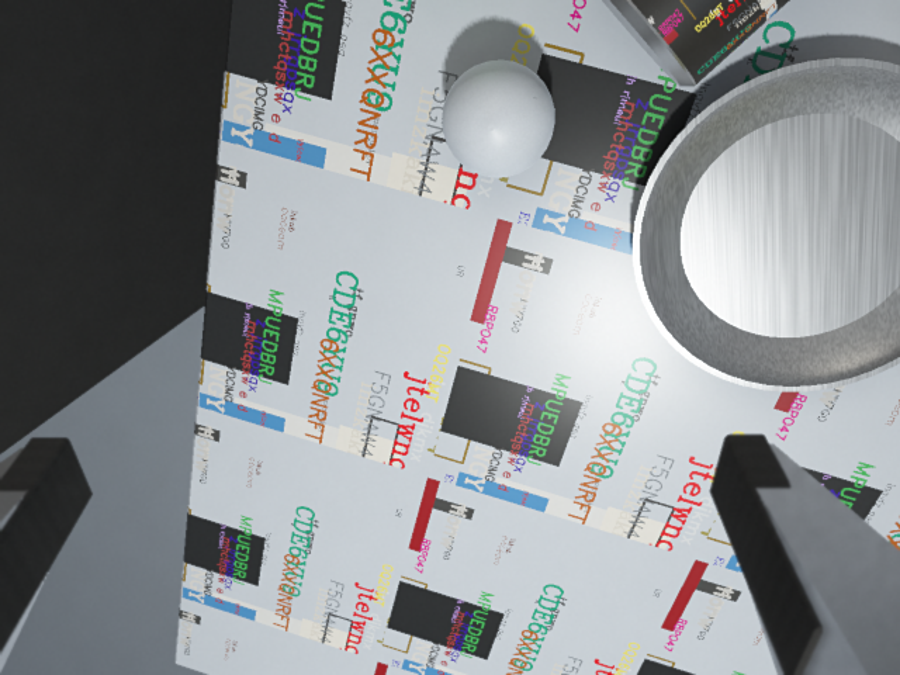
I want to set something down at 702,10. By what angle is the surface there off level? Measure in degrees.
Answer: 22 deg
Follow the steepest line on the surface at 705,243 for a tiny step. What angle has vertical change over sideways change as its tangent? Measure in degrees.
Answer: 0 deg
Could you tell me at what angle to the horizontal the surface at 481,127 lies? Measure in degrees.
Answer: 9 deg
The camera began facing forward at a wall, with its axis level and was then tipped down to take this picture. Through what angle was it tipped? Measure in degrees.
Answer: 64 deg
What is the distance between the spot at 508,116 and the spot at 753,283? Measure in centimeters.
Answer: 15.7 cm
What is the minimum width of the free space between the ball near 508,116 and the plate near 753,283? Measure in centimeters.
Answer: 5.1 cm
